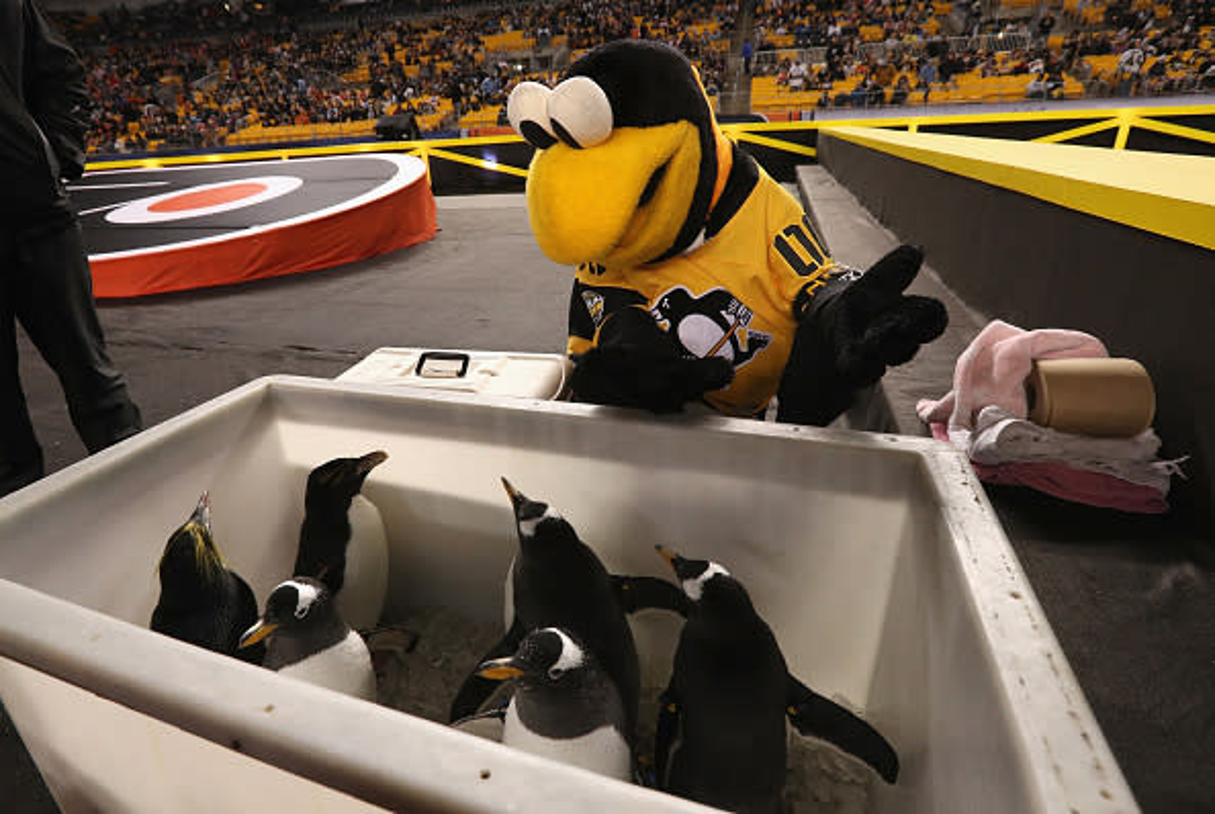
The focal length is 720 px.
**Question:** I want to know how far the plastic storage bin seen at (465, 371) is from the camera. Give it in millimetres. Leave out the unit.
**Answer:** 1863

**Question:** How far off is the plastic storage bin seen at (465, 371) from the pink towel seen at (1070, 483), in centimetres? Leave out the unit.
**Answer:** 136.7

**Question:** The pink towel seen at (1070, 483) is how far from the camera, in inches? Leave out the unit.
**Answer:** 55.4

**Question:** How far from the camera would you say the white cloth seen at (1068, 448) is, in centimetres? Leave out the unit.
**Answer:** 141.2

